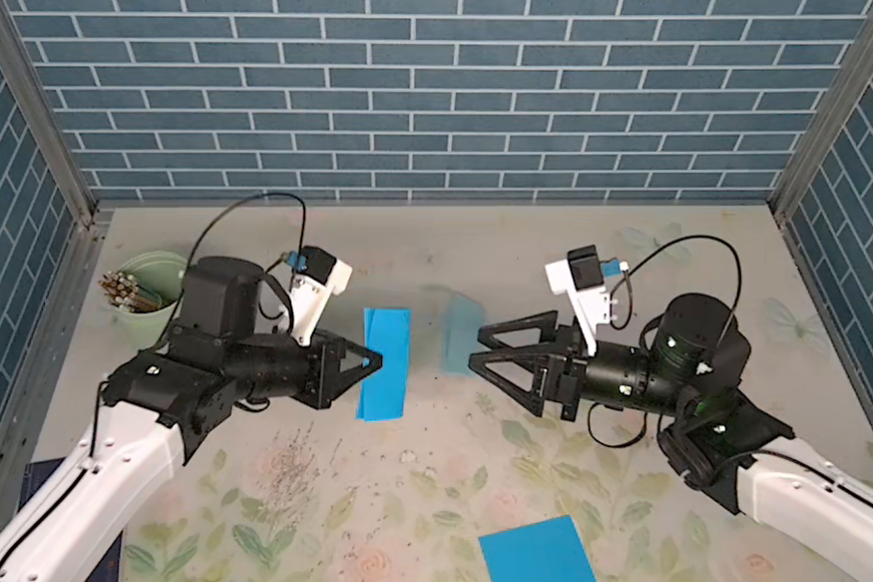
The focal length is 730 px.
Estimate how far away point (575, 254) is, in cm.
65.4
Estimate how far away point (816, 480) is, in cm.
54.4
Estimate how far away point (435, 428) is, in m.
0.976
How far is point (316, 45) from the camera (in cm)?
103.6
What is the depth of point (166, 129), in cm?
115.9
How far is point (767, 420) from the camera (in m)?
0.612
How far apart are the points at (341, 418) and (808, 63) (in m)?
0.839
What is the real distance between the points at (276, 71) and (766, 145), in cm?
78.2
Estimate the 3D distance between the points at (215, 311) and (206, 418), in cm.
8.5
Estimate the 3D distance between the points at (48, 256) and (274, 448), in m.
0.522
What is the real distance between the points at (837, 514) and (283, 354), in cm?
45.4
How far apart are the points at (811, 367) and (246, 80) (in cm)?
91.9
